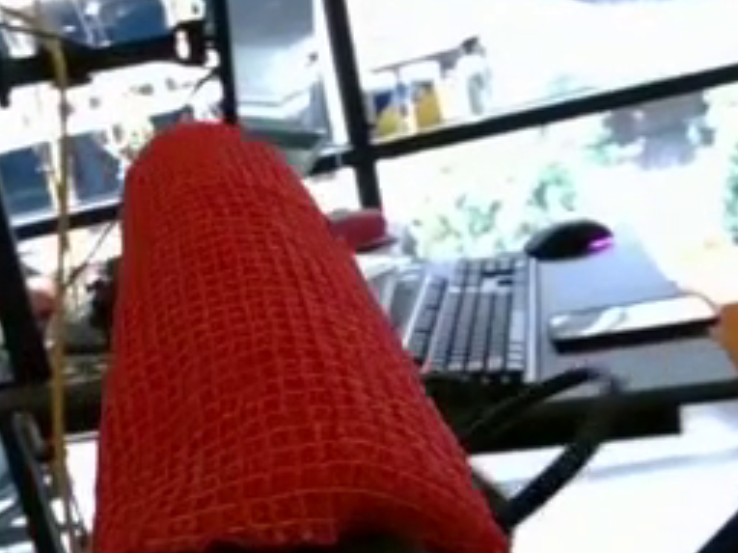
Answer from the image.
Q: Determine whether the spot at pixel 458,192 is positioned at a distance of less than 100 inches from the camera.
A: no
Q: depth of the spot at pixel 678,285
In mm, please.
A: The spot at pixel 678,285 sits about 1186 millimetres away.
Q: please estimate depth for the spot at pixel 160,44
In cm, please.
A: I'd say 110.6 centimetres.
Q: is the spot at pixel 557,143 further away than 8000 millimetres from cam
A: no
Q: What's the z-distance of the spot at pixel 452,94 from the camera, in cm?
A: 329.4 centimetres or so.
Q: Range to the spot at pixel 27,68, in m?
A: 1.031 metres or so.
